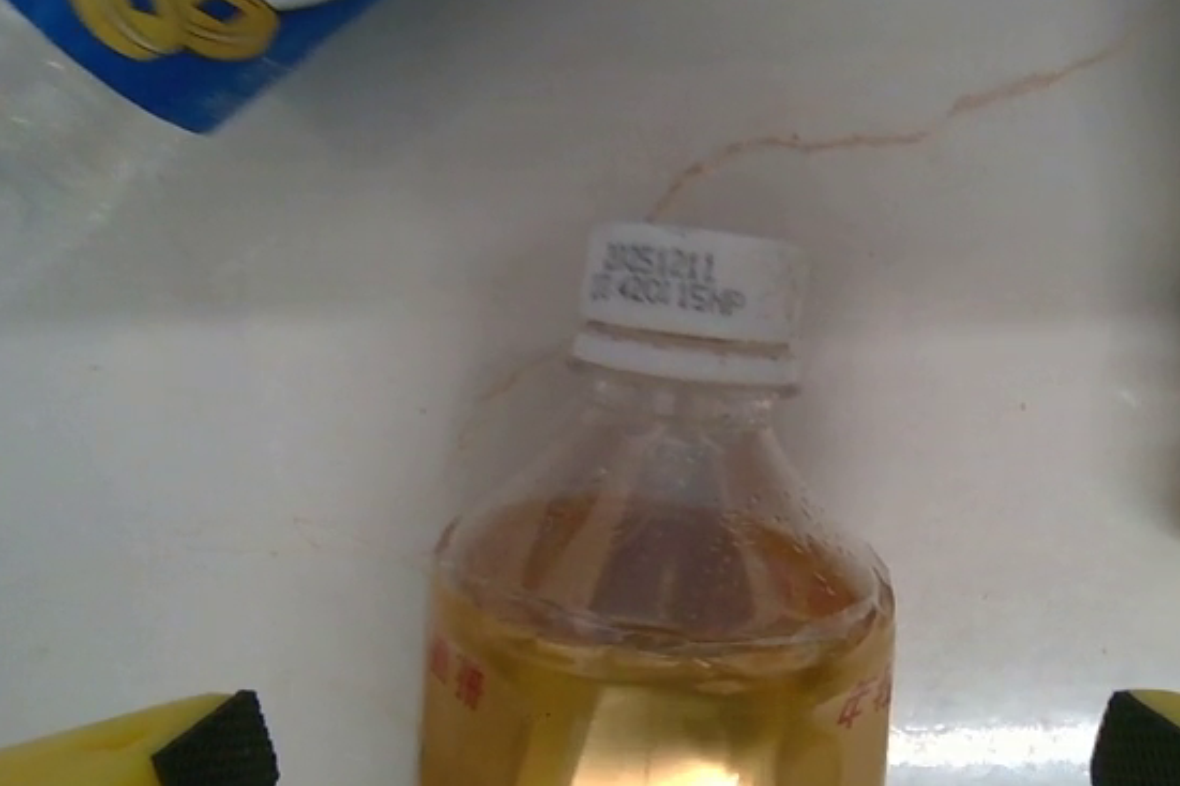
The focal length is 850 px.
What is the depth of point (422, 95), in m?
0.140
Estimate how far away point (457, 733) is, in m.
0.103
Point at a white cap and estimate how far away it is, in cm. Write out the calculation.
Location: (697, 305)
Opposite edges: (583, 292), (798, 317)
Apparent span = sqrt((798 - 583)^2 + (317 - 292)^2) = 216 px
Real span ≈ 2.8 cm
Depth = focal length * real span / apparent span = 850 * 2.8 / 216 = 11.0 cm
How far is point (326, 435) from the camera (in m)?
0.153
